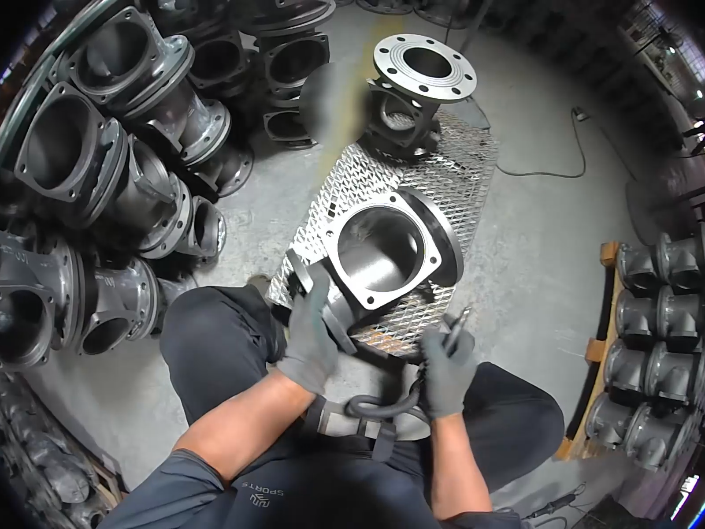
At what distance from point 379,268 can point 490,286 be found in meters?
0.51

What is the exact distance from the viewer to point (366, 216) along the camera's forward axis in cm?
45.2

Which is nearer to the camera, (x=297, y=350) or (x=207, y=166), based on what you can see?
(x=297, y=350)

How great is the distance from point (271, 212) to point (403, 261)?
1.497ft

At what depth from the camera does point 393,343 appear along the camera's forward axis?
1.937 ft

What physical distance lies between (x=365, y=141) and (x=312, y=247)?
309mm

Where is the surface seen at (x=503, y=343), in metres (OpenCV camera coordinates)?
(0.525, 0.275, 0.810)

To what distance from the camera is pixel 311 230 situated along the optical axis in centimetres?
60.7

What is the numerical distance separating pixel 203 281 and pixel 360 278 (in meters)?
0.55

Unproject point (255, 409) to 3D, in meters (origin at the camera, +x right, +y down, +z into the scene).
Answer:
(-0.123, 0.178, 0.286)

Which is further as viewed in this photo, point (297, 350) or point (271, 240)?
point (271, 240)

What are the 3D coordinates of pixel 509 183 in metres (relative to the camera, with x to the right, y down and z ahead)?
(0.608, -0.322, 0.891)

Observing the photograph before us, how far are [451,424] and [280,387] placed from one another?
0.807ft

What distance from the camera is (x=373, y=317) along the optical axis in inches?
23.21

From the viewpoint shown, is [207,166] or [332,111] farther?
[332,111]

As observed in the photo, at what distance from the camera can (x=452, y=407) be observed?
1.078 ft

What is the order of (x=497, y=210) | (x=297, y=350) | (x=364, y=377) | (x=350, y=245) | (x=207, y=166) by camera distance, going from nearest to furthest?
(x=297, y=350)
(x=350, y=245)
(x=207, y=166)
(x=364, y=377)
(x=497, y=210)

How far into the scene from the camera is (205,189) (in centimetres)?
74.9

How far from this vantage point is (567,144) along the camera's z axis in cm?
98.4

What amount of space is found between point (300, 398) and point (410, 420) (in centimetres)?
54.8

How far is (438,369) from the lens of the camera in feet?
1.14

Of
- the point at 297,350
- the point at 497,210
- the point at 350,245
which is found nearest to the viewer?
the point at 297,350

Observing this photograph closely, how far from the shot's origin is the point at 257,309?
521 mm
